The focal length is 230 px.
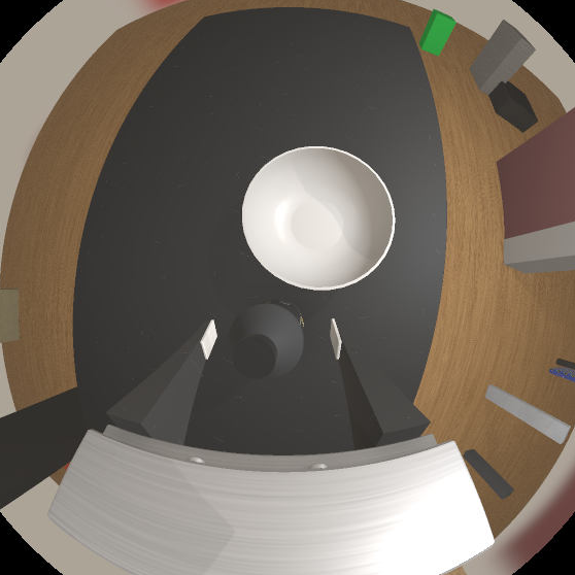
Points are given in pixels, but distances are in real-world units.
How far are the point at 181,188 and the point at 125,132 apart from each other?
0.860ft

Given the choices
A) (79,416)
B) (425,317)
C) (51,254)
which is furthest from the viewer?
(51,254)

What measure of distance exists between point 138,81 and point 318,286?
8.746ft

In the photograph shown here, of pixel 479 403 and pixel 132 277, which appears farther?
pixel 479 403

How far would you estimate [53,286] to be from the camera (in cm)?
123.3

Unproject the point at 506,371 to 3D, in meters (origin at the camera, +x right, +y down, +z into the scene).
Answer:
(1.541, 0.591, 0.984)

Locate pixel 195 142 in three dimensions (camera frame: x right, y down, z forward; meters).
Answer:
(-0.157, -0.247, 0.310)

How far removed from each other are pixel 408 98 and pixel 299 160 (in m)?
0.299

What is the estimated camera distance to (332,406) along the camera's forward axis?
11.54 inches

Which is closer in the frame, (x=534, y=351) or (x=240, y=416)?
(x=240, y=416)

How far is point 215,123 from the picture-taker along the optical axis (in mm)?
308

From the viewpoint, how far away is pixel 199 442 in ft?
1.008

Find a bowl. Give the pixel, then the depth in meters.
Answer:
(318, 217), 0.292 meters

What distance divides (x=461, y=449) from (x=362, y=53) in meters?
2.148

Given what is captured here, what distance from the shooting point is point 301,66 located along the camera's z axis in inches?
11.75

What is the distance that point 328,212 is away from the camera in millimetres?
291

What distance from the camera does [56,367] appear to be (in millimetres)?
1237

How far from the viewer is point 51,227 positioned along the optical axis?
124.7 cm
